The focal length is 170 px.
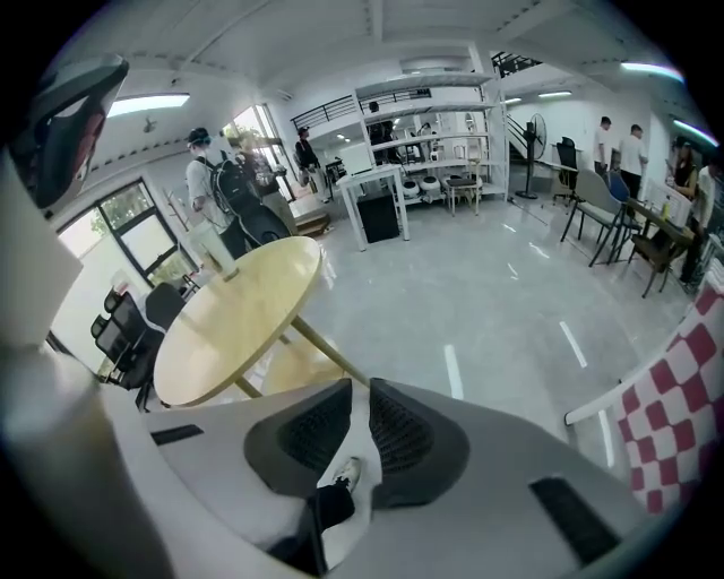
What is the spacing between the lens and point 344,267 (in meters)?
1.71

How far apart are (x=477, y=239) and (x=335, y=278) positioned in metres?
1.48

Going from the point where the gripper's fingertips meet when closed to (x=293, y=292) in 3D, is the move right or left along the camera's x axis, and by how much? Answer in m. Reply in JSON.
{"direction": "left", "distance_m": 0.121}

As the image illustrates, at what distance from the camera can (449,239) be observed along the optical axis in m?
1.59

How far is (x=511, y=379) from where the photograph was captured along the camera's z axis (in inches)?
24.42

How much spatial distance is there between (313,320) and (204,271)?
2.48 meters

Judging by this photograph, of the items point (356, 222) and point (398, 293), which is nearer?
point (398, 293)

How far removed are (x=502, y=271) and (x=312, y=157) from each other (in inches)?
147.97

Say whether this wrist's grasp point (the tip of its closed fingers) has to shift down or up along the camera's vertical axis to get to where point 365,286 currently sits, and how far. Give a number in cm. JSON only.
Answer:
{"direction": "up", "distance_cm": 11.9}

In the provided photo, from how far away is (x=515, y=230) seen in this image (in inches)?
56.34

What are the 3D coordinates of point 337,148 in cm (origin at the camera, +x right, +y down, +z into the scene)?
(-107.2, -665.6, 634.7)

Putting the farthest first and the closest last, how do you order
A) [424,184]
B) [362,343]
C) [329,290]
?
1. [424,184]
2. [329,290]
3. [362,343]

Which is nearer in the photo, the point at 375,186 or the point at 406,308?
the point at 406,308

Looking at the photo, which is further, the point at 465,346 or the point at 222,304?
the point at 465,346

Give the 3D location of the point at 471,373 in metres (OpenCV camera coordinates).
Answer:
(0.544, 0.392, 0.716)

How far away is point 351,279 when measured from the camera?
5.008 feet

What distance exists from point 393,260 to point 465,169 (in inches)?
83.04

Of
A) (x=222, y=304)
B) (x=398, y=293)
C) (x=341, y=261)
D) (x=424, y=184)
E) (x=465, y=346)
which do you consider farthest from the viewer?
(x=424, y=184)

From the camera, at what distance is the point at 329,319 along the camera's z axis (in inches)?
49.17

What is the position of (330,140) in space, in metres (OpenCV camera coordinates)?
(-1.345, -6.835, 6.001)

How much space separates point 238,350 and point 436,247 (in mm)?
1697

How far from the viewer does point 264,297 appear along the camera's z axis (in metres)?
0.33

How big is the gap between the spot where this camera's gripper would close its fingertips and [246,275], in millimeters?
495

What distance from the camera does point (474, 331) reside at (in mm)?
863

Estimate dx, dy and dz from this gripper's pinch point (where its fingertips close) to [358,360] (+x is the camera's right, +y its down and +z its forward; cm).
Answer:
(-1.2, 32.6, 84.4)

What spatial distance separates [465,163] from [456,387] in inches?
103.31

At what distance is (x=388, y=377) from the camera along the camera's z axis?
831mm
